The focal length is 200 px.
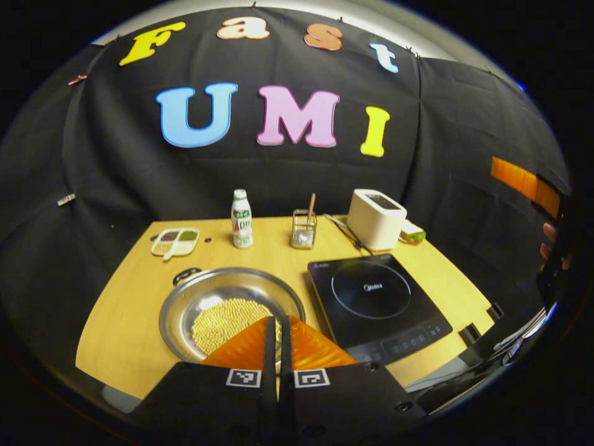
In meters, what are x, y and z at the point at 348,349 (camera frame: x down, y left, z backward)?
(0.251, -0.098, -0.274)

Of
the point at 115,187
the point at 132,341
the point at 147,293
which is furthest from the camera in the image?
the point at 115,187

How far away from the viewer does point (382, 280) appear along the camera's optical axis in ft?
1.445

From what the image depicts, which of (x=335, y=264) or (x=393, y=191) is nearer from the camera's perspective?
(x=335, y=264)

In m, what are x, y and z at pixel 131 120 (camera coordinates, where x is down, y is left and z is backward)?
(-0.501, 0.672, -0.495)

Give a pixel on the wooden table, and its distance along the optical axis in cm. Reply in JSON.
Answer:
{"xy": [130, 334], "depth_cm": 25.4}

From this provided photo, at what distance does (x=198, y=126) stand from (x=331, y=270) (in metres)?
0.768

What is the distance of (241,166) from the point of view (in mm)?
793

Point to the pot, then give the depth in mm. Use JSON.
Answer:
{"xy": [231, 310], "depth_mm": 366}

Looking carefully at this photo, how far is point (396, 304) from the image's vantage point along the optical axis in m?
0.368

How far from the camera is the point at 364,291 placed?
411 mm

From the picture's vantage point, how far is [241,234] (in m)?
0.606

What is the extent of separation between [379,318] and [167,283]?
538mm

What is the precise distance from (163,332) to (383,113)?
123.9cm

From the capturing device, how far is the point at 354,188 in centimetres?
99.2

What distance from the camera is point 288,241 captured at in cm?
69.4

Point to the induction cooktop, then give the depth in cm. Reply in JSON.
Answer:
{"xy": [377, 297], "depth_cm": 39.1}

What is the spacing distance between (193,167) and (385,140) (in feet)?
3.122

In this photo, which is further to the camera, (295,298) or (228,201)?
(228,201)

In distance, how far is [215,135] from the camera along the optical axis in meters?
0.681
